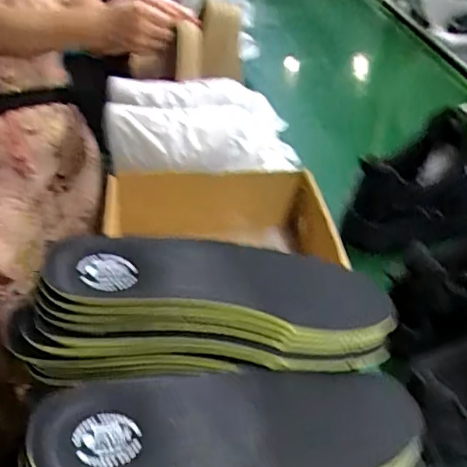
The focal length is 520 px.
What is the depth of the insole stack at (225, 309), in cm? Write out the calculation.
Opposite edges: (6, 331), (396, 314)
Physical size ≈ 32.3 cm
Apparent size = √((396 − 6)² + (331 − 314)²) = 390 px
Depth = focal length × physical size / apparent size = 520 × 32.3 / 390 = 43.1 cm
